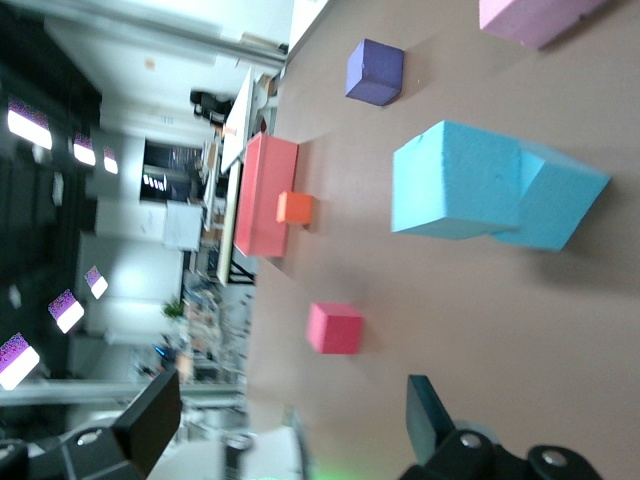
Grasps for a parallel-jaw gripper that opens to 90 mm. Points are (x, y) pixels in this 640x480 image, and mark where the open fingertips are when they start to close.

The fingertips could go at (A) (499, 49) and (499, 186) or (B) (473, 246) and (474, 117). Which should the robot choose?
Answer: B

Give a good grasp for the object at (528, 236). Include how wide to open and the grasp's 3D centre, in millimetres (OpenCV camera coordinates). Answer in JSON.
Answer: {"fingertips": [[442, 252], [479, 118]], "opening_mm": 90, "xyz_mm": [91, -36, 256]}

